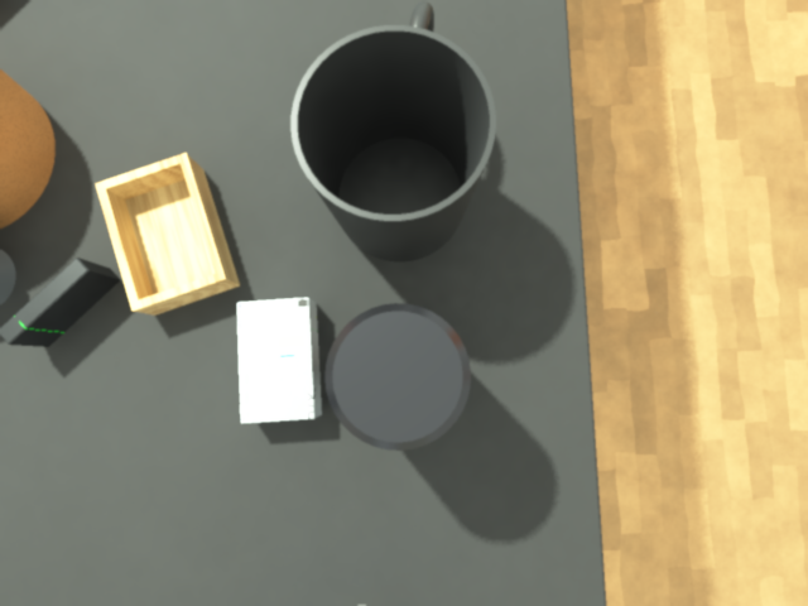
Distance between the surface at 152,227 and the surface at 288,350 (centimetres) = 13.3
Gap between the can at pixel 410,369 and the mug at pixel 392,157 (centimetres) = 3.8
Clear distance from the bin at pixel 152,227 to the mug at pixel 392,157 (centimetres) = 7.7
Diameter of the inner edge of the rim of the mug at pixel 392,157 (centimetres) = 9.1
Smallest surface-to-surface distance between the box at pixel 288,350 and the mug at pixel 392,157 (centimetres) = 4.6
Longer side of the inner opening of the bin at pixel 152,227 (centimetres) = 7.7
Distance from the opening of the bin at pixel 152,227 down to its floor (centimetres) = 2.4
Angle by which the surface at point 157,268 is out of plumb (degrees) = 90
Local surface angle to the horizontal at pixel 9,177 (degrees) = 85
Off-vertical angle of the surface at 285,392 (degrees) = 90
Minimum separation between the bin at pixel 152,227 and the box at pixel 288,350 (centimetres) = 1.7
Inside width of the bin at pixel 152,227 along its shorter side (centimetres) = 5.1
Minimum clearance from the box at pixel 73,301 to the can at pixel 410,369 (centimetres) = 16.9
